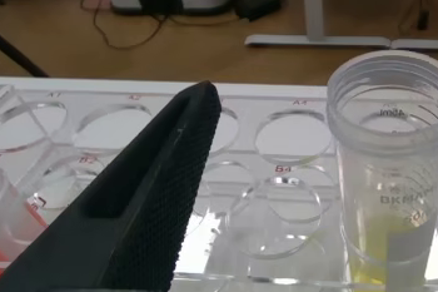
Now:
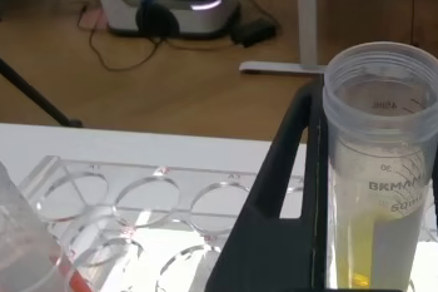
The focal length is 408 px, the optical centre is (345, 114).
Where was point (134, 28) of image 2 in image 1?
[137, 6]
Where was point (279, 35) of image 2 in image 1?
[284, 8]
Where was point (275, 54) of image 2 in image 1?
[281, 27]
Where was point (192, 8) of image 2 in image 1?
out of view
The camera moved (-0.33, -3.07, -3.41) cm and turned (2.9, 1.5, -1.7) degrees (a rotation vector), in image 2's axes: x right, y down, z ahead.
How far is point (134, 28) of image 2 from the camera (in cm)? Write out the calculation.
Same point in image 1: (137, 6)
Lens distortion: small
Without the rotation = (137, 6) rotated by (-2.9, -1.5, 1.7) degrees = (129, 20)
Disparity in y = 20 - 28 = -8 px, too small to triangulate
Estimated depth ≈ 190.8 cm
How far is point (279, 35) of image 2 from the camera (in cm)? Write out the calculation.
Same point in image 1: (284, 8)
Lens distortion: small
Without the rotation = (284, 8) rotated by (-2.9, -1.5, 1.7) degrees = (277, 27)
Disparity in y = 27 - 35 = -8 px, too small to triangulate
Estimated depth ≈ 197.2 cm
